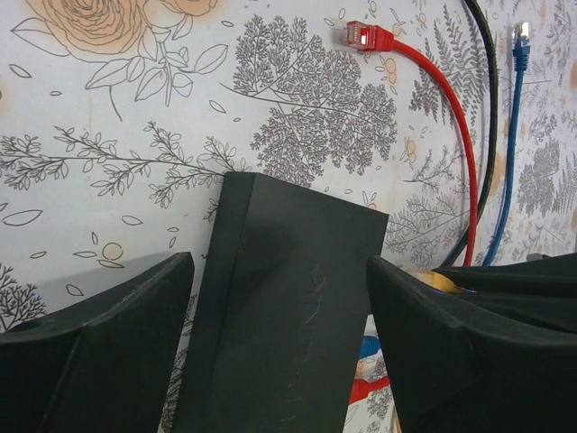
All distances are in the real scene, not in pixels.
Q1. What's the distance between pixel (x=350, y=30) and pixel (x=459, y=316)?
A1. approx. 16.7 centimeters

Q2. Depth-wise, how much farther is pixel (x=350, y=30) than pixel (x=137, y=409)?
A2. approx. 9.9 centimeters

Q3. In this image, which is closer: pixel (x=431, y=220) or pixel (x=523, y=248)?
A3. pixel (x=431, y=220)

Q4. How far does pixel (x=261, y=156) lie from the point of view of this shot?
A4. approx. 17.8 centimeters

